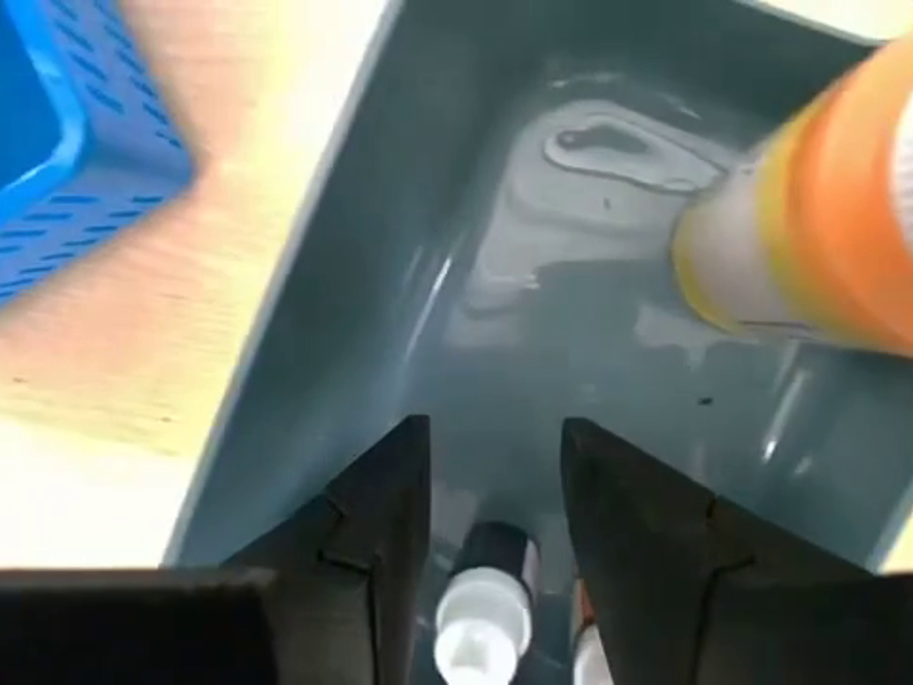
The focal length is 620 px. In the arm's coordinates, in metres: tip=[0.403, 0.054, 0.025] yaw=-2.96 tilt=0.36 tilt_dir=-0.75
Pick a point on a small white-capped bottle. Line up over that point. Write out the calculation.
Small white-capped bottle: at (485, 607)
Where the gripper would land: (523, 412)
Offset right in the picture: about -0.003 m
Offset up in the picture: about -0.029 m
Picture right, in the arm's axes = (cos(yaw), sin(yaw)) = (cos(-2.96), sin(-2.96)) = (-0.984, -0.181)
Picture up, in the arm's axes = (-sin(yaw), cos(yaw)) = (0.181, -0.984)
Move = offset right * picture right + offset up * picture up = -0.003 * (-0.984, -0.181) + (-0.029) * (0.181, -0.984) = (-0.002, 0.029) m
Target = tip + move = (0.403, 0.054) + (-0.002, 0.029) = (0.401, 0.083) m
Distance to move = sqrt((-0.002)^2 + 0.029^2) = 0.029 m
Lined up to begin with (within 0.02 m)? 0.029 >= 0.02, so no
